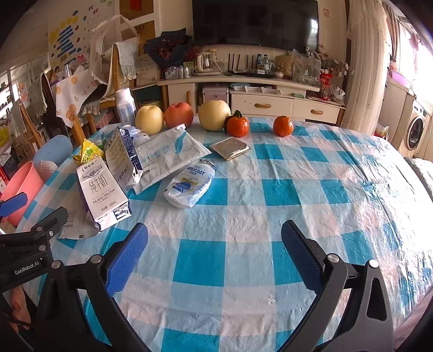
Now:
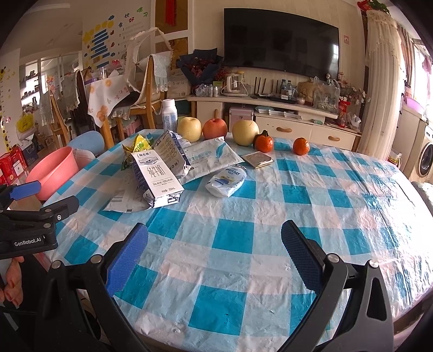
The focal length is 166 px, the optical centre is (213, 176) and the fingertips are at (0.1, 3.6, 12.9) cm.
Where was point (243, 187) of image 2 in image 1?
[212, 189]
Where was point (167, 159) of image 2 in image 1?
[117, 165]
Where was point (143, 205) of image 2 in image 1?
[92, 229]
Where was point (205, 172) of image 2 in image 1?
[163, 174]
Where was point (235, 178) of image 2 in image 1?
[200, 179]
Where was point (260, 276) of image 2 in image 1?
[235, 315]
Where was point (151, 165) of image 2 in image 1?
[94, 177]
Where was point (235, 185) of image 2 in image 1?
[199, 190]
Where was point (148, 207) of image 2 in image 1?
[97, 230]
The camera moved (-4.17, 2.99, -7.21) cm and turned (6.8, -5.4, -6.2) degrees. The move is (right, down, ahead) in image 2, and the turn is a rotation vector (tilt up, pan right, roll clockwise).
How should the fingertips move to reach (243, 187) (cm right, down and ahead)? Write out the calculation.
In image 1: (212, 189)
Lens distortion: small
With the camera's turn undone = (212, 189) rotated by (-6.8, 5.4, 6.2) degrees = (225, 210)
Parallax in y = 210 - 187 = 23 px
Pixels from centre = 210 - 176 = 34 px
Depth = (focal length * move down - pixels from centre * move ahead) / parallax = (166 * 2.99 - 34 * (-7.21)) / 23 = (496.34 - (-245.14)) / 23 = 741.48 / 23 = 32.2 cm
Right of the camera: about 5.9 cm
Down from the camera: about 2.0 cm
From the fingertips = (right, down, depth) - fingertips = (5.9, 2.0, 32.2) - (0.1, 3.6, 12.9) = (5.8, -1.6, 19.3) cm
Would the fingertips close on that exact spot? no
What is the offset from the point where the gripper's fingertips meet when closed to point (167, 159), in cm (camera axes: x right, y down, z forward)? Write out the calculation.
In image 1: (117, 165)
Lens distortion: too large to triangulate
Estimated depth: about 34.0 cm
Right of the camera: about -9.9 cm
Down from the camera: about -3.6 cm
From the fingertips = (right, down, depth) - fingertips = (-9.9, -3.6, 34.0) - (0.1, 3.6, 12.9) = (-10.0, -7.2, 21.1) cm
Would the fingertips close on that exact spot? no
